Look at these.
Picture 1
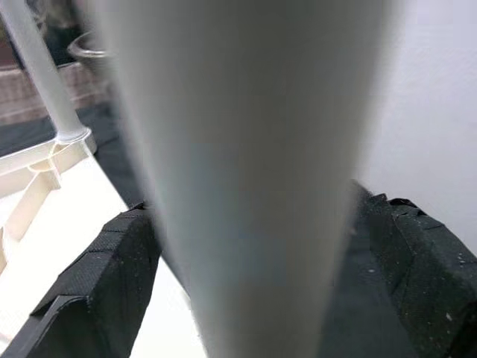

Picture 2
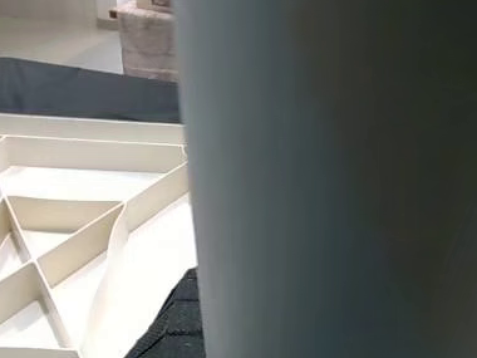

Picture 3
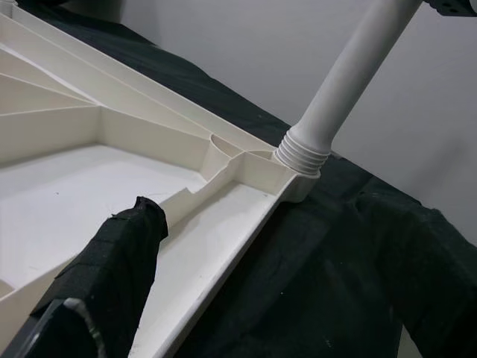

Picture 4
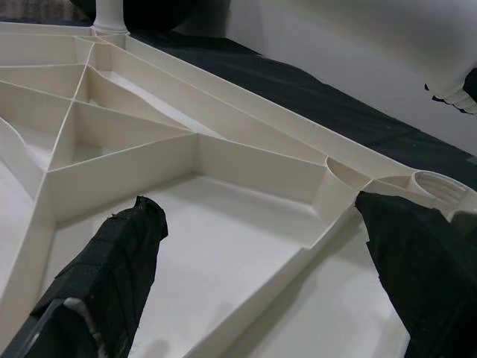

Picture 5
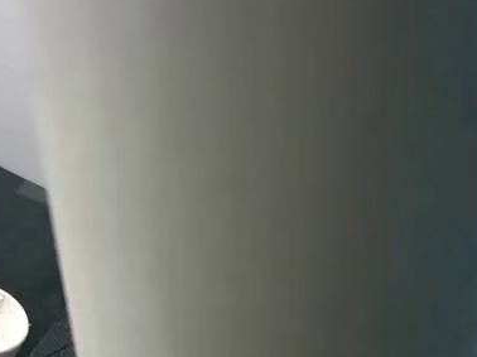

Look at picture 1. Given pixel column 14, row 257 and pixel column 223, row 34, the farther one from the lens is pixel column 14, row 257.
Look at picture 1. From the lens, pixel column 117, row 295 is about 6.7 cm away.
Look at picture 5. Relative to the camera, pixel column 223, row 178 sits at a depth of 4.3 cm.
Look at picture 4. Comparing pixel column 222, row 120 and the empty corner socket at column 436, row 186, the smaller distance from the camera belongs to the empty corner socket at column 436, row 186.
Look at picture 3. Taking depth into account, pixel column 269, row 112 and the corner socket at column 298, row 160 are 35.9 cm apart.
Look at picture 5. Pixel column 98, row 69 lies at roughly 4.2 cm from the camera.
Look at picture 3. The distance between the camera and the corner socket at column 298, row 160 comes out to 32.0 cm.
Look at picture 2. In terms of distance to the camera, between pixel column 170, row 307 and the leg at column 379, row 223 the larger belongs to pixel column 170, row 307.
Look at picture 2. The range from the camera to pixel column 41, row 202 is 42.2 cm.
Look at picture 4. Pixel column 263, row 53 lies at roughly 78.1 cm from the camera.
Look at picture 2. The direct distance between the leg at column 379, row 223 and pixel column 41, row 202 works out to 41.7 cm.
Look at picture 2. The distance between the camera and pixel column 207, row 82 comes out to 4.5 cm.
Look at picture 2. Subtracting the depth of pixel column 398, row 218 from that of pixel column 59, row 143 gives 47.5 cm.
